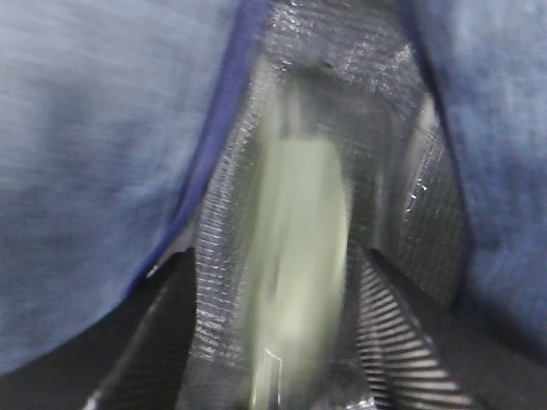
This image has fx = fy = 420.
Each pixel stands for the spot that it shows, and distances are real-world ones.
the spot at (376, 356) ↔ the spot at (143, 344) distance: 0.05 m
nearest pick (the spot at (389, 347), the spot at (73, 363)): the spot at (73, 363)
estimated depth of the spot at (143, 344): 0.08 m
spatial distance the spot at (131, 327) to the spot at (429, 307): 0.06 m
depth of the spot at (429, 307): 0.09 m
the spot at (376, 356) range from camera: 0.10 m
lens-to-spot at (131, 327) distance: 0.08 m
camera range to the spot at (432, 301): 0.09 m
